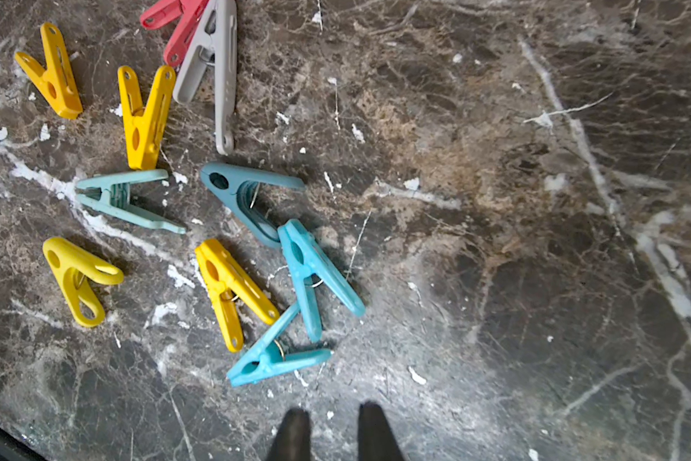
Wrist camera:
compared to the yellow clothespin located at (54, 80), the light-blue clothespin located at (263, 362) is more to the right in this shot.
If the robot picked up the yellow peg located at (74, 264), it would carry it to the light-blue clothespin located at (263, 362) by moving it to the right in the frame.
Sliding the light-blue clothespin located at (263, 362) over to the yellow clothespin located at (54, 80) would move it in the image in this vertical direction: up.
